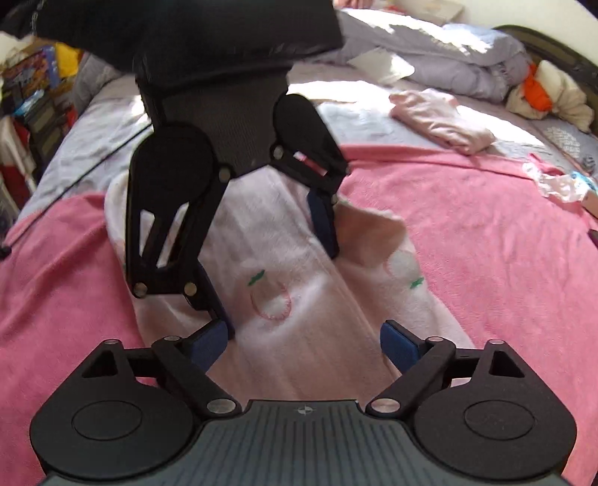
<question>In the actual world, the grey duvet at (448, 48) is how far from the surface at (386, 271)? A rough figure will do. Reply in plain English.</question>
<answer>The estimated distance from the surface at (386, 271) to the grey duvet at (448, 48) is 40 inches.</answer>
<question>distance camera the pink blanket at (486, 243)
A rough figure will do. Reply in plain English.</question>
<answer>Along the camera's viewing axis, the pink blanket at (486, 243) is 10 inches out.</answer>
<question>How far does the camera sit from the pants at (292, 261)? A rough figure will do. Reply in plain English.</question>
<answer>The image puts the pants at (292, 261) at a depth of 7 inches.</answer>
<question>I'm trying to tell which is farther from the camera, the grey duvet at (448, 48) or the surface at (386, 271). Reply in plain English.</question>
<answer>Between the grey duvet at (448, 48) and the surface at (386, 271), the object deeper in the scene is the grey duvet at (448, 48).</answer>
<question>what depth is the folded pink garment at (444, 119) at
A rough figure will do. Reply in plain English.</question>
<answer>The folded pink garment at (444, 119) appears at a camera distance of 18 inches.</answer>
